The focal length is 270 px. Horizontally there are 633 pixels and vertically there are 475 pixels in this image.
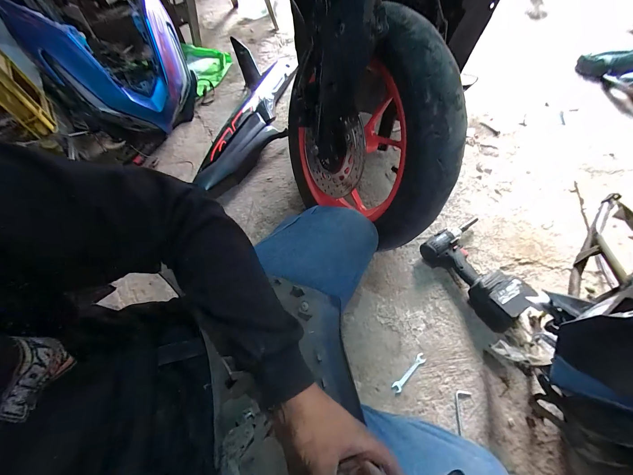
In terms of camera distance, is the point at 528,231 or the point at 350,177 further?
the point at 528,231

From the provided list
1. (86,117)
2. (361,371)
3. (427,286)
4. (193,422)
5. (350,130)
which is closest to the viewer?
(193,422)

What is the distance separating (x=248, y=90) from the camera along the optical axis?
117.8cm

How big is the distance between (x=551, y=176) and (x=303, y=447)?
1130 mm

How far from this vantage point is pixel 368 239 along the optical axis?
50.7 centimetres

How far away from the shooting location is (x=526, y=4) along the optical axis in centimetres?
160.7

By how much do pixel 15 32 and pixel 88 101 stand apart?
0.222 m

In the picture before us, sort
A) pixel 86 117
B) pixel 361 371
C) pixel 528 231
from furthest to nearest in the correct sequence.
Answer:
pixel 86 117 → pixel 528 231 → pixel 361 371

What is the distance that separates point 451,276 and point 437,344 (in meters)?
0.191

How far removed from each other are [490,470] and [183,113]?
4.202 feet

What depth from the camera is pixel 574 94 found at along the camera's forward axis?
1154mm

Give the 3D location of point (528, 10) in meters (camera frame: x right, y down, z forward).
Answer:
(1.265, -1.353, 1.611)

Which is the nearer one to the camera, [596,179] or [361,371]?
[361,371]

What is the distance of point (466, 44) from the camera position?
66.4 centimetres

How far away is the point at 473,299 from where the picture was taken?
2.167 feet

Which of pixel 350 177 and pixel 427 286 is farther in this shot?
pixel 427 286

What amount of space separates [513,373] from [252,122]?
1033 mm

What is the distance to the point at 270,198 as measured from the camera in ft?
2.908

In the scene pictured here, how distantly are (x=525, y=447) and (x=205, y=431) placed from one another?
61.8 centimetres

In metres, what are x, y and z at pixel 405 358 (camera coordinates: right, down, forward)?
(0.207, 0.283, 0.629)

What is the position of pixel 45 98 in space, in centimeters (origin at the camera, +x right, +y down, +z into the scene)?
(-97.2, -50.0, 97.0)

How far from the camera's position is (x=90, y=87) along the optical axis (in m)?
0.861

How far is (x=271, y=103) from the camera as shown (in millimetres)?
1093
